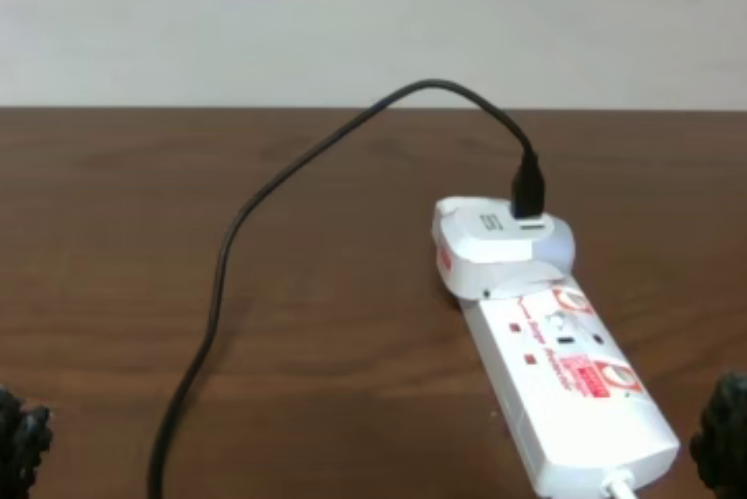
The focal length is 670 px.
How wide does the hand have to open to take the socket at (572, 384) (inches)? 2.6in, roughly.
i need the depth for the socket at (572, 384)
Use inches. I'd say 12.0in.
